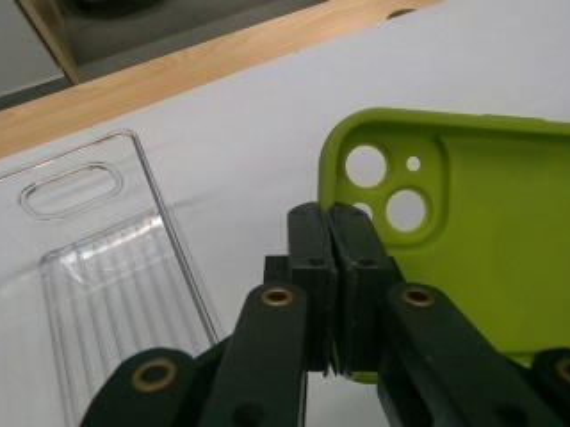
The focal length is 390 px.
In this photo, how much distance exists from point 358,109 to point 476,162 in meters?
0.239

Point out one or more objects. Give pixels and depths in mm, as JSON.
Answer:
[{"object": "ribbed tray", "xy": [47, 267], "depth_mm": 262}, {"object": "case", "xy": [531, 241], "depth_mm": 100}]

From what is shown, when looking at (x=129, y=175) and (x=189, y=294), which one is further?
(x=129, y=175)

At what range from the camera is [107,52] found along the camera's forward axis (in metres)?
1.482

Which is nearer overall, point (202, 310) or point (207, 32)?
point (202, 310)

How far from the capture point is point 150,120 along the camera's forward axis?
335mm

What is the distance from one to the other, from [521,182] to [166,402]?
0.096 metres

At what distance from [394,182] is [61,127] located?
0.370 m

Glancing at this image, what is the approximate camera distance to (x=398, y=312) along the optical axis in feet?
0.221

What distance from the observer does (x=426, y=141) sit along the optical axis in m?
0.098

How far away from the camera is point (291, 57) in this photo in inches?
14.48

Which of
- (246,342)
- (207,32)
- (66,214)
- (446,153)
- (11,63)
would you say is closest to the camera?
(246,342)

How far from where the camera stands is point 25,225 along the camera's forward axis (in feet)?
0.929

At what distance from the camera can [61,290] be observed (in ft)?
0.825

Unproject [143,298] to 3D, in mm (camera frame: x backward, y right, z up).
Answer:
(-244, -89, -53)

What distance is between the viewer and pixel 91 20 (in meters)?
1.616

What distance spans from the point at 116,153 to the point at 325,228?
0.271 metres

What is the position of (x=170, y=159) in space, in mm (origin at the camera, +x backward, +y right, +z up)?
(-309, -92, 43)
